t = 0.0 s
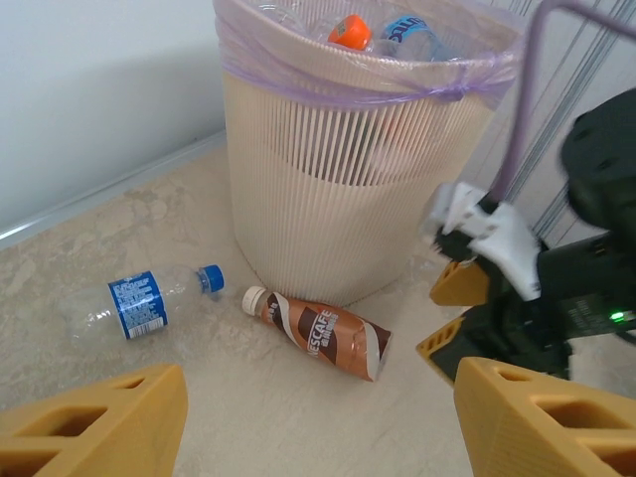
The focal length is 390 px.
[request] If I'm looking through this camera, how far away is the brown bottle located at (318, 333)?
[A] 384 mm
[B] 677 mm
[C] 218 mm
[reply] A
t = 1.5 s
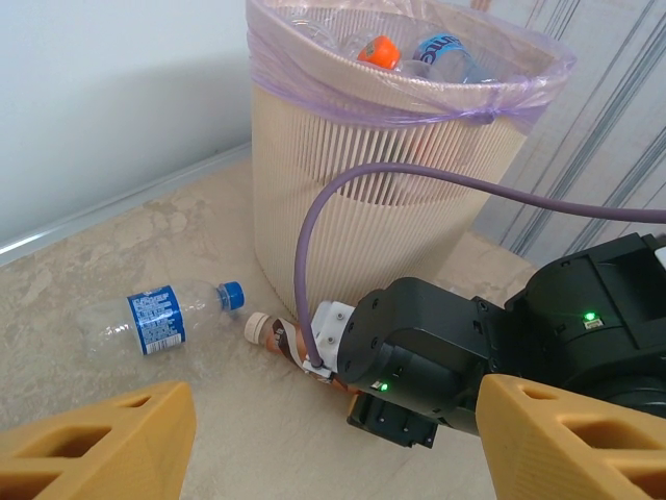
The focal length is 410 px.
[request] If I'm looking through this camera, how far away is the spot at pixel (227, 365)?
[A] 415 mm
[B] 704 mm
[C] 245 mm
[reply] A
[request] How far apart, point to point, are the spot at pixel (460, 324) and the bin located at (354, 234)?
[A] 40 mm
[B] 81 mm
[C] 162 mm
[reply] C
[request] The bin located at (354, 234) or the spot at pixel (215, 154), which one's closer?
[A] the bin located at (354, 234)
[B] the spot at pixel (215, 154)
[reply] A
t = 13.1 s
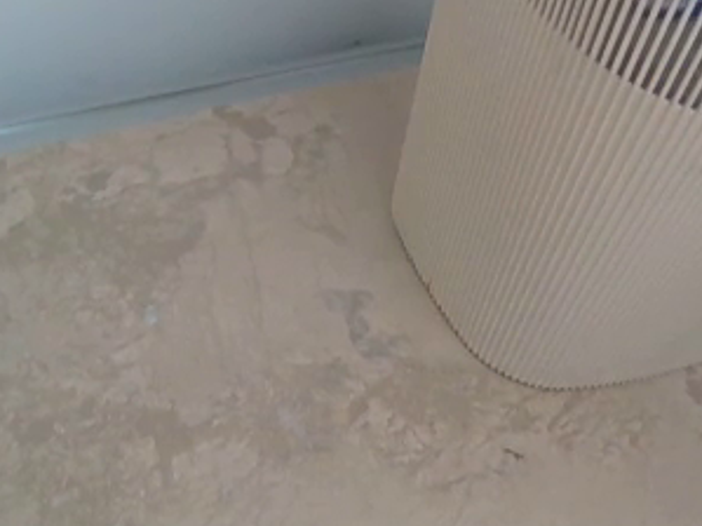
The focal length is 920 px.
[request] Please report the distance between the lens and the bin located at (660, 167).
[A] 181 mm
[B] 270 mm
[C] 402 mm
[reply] C
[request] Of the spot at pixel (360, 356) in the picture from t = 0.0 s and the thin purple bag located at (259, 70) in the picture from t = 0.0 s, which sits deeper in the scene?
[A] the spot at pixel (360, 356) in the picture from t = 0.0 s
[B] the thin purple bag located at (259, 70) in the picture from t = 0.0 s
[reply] A
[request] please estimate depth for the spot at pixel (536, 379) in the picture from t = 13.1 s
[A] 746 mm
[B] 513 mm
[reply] B
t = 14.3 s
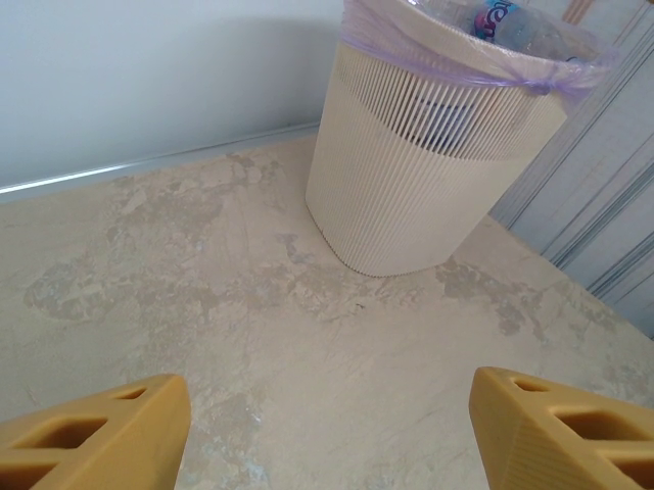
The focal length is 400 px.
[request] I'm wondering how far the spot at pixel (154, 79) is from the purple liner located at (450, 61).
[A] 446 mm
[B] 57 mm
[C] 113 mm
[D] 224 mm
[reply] A
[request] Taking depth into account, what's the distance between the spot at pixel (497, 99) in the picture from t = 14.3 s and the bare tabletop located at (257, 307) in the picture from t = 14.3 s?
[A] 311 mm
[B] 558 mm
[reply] A
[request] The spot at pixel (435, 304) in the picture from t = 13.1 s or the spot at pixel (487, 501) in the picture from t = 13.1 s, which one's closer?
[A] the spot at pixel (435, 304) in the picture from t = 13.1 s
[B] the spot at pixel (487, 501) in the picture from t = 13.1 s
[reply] B
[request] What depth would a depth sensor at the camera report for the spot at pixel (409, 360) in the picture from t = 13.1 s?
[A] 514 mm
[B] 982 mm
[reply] A
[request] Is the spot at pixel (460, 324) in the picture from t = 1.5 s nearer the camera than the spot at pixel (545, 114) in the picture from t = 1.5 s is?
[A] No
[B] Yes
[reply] B
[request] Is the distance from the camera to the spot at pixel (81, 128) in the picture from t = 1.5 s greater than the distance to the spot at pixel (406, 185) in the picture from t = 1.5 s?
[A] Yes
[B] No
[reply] A
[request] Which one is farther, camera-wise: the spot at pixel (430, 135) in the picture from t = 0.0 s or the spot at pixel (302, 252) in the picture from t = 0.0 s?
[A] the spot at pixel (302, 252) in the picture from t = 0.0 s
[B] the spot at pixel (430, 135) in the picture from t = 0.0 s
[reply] A
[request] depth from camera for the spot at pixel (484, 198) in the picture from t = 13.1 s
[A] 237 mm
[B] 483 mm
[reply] B
